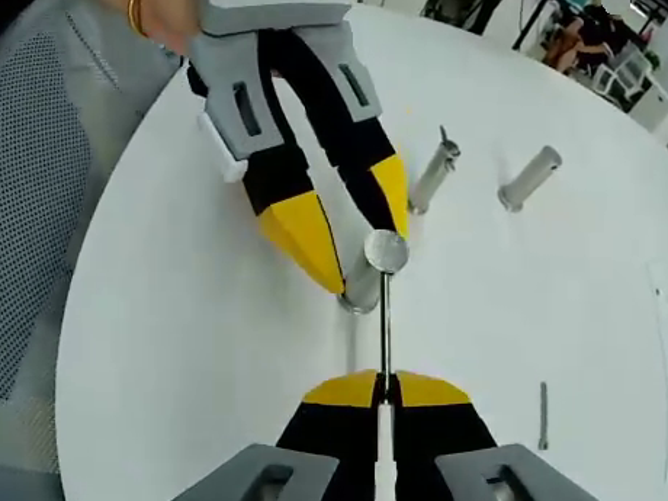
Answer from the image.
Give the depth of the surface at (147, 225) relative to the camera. I'd estimate 18.1 centimetres.
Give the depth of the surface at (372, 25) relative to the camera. I'd estimate 34.7 centimetres.
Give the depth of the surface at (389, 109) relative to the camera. I'd estimate 26.0 centimetres.
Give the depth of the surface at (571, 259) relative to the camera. I'd estimate 21.6 centimetres.
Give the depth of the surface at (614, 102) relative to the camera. I'd estimate 194.9 centimetres.
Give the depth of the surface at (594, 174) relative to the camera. I'd estimate 28.3 centimetres.
